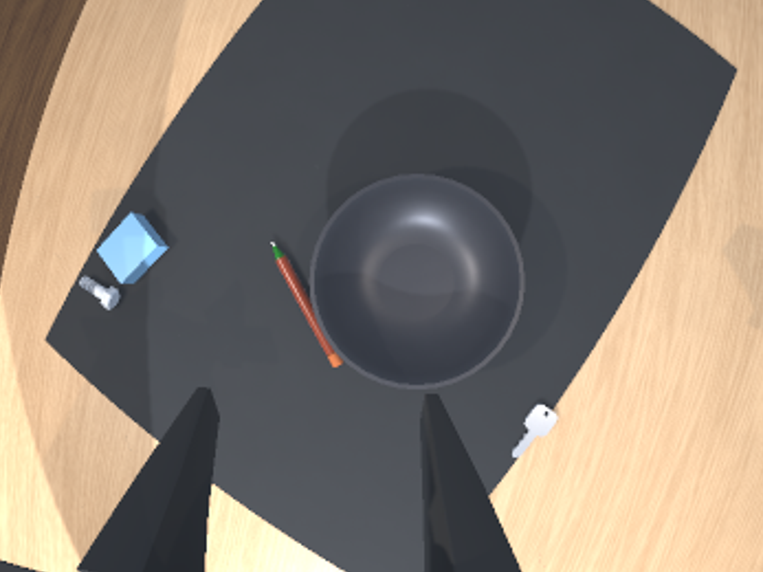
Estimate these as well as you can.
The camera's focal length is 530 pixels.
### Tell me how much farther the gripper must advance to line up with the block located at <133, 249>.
0.217 m

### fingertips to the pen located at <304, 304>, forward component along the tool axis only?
0.191 m

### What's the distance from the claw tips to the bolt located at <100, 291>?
0.324 m

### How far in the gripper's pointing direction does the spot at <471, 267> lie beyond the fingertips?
0.204 m

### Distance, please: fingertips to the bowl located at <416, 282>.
0.252 m

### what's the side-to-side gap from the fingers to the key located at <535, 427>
right 0.135 m

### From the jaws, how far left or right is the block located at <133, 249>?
left 0.162 m

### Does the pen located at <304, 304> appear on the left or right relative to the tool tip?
left

